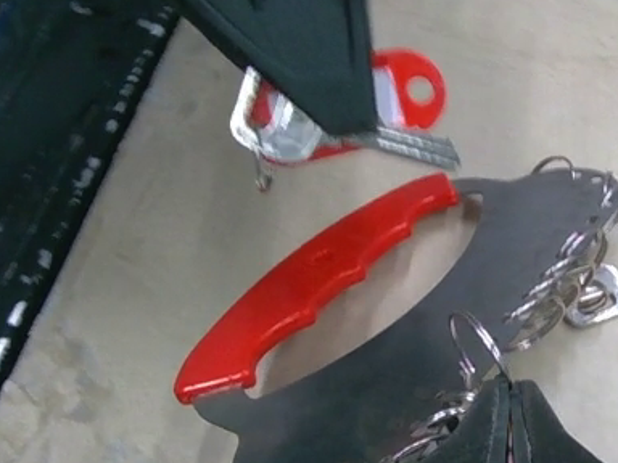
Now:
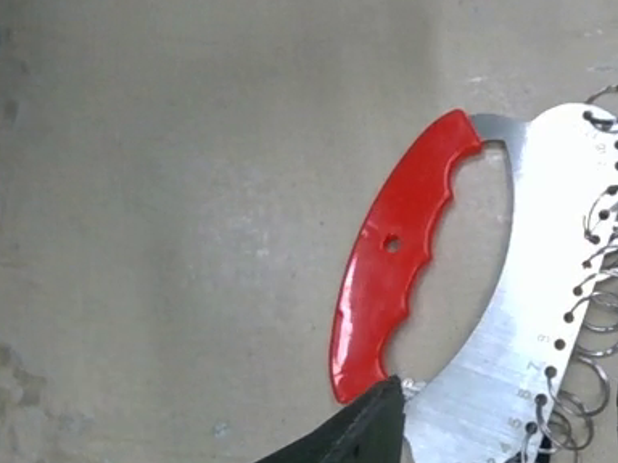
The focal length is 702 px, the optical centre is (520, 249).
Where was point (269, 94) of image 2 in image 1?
[460, 166]
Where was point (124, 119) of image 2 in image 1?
hidden
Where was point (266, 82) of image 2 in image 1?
[459, 154]
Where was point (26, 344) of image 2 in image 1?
[105, 348]
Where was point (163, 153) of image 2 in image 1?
[330, 191]
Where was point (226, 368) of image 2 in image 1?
hidden
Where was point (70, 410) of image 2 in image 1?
[125, 441]
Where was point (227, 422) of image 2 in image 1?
out of view
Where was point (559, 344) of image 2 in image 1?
out of view
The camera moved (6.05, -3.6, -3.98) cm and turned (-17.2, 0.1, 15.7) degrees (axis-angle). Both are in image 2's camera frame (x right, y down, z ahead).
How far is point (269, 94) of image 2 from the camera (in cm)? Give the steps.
Match in image 1: (460, 166)
Lens distortion: small
Corrected for the turn = (460, 166) rotated by (17.2, -0.1, -15.7) degrees = (401, -38)
Shift in x = 401 − 269 = 132 px
Pixels from centre = 401 − 520 = -119 px
Depth = (focal length × move right − pixels from centre × move ahead) ÷ shift = (702 × 6.05 − (-119) × (-3.98)) ÷ 132 = (4247.1 − 473.62) ÷ 132 = 3773.48 ÷ 132 = 28.6 cm
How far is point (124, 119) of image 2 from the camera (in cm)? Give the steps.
Match in image 1: hidden, so can't triangulate
Depth by eye ≈ 28.2 cm
